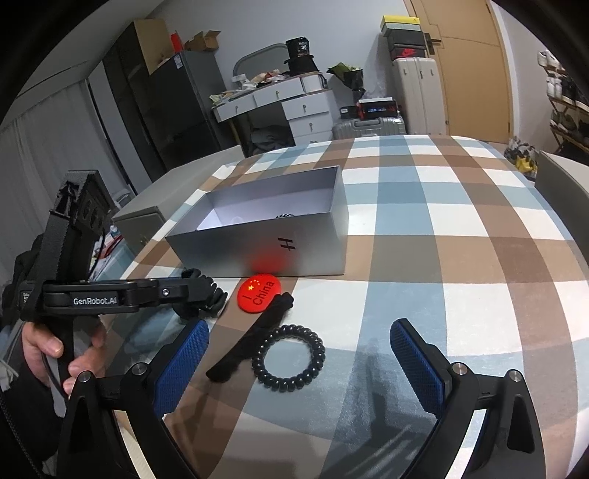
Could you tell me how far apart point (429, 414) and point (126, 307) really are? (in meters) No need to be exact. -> around 0.19 meters
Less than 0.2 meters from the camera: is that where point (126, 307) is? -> yes
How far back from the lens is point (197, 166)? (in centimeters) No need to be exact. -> around 60 centimeters
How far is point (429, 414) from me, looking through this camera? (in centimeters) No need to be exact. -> around 9 centimeters
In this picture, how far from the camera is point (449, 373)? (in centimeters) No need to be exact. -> around 6 centimeters
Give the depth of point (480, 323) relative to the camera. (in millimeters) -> around 120 millimeters
